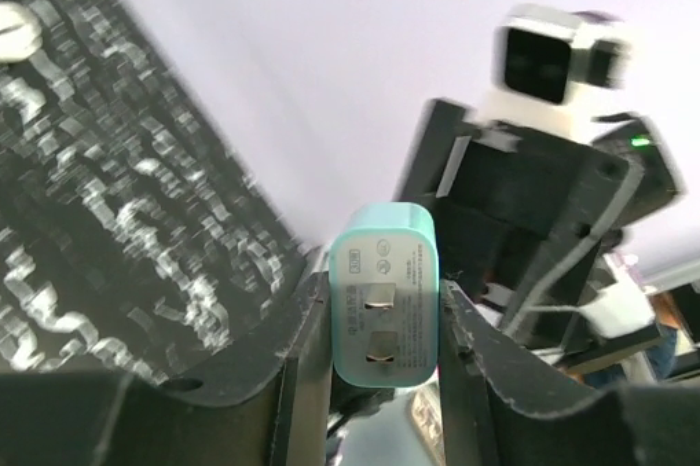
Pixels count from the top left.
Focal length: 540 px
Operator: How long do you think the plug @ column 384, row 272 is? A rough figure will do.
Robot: approximately 5 centimeters
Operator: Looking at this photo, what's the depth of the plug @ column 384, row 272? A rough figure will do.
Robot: approximately 13 centimeters
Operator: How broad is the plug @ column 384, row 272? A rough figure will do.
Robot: approximately 3 centimeters
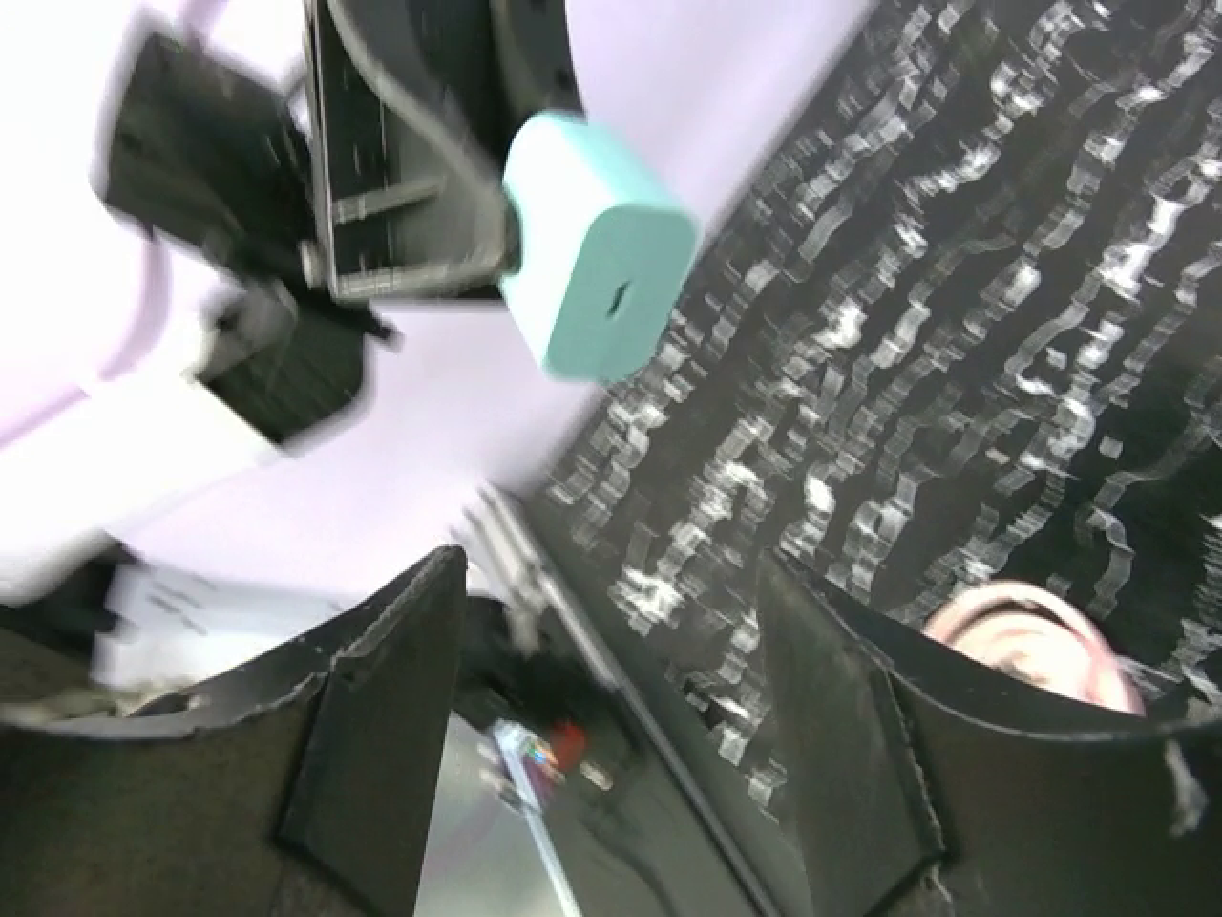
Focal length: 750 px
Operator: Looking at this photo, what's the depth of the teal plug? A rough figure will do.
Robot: approximately 15 centimeters
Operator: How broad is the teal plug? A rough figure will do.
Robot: approximately 4 centimeters
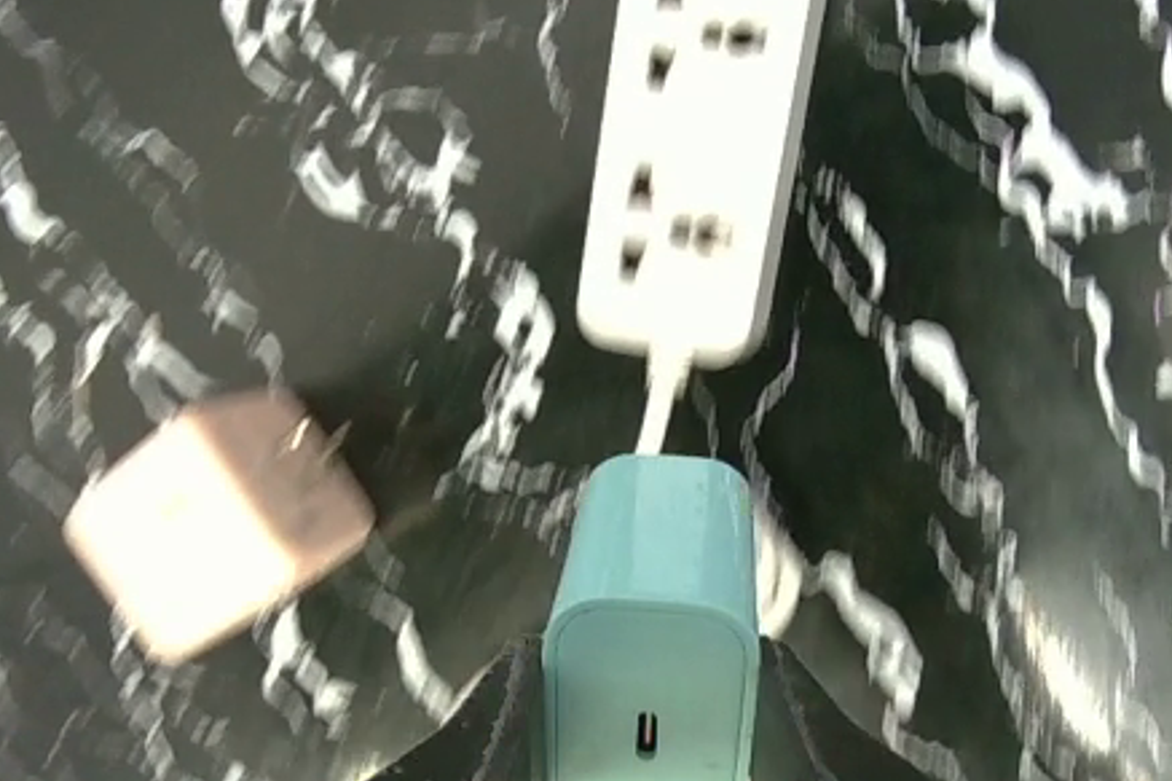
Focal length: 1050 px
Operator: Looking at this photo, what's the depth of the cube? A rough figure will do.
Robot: approximately 30 centimeters
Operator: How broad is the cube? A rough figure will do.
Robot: approximately 8 centimeters
